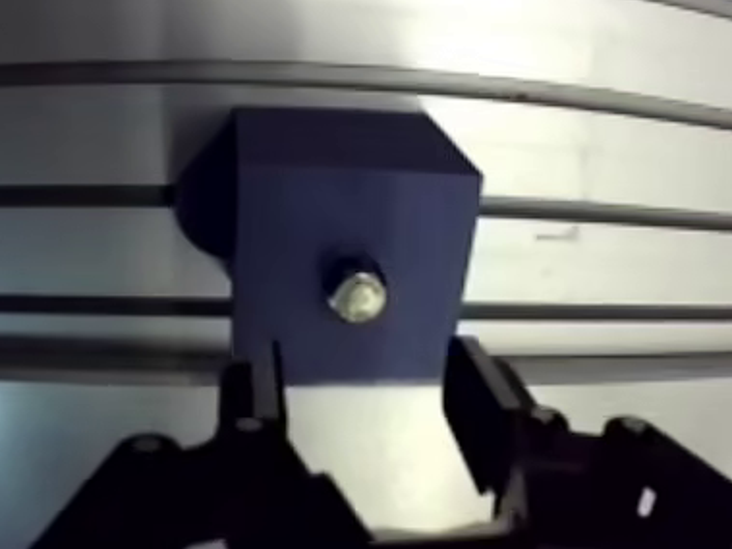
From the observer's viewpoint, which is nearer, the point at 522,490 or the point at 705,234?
the point at 522,490

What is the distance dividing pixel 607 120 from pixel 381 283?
138 mm

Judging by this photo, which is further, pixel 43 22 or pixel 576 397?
pixel 576 397

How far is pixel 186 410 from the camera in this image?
1.033ft

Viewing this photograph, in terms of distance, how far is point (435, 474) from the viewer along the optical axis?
0.36m

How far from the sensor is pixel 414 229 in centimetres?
22.6

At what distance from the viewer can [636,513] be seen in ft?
0.45

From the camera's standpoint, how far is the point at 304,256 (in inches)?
8.79

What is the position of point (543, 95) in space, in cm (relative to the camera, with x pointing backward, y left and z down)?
(-29.2, -7.4, -7.2)

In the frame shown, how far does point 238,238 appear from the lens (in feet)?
0.71

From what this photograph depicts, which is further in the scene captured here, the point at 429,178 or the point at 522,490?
the point at 429,178

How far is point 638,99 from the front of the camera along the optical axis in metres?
0.30

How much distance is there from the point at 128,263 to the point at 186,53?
90 millimetres

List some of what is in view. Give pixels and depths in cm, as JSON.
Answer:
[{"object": "dark blue block", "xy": [354, 242], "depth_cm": 22.4}, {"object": "metal bolt", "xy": [354, 290], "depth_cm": 22.5}]

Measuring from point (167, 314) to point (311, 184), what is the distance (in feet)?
0.40

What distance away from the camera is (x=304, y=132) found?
0.24 meters

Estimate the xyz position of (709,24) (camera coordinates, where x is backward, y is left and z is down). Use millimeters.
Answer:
(-283, -152, -106)

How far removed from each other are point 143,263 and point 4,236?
0.194 ft
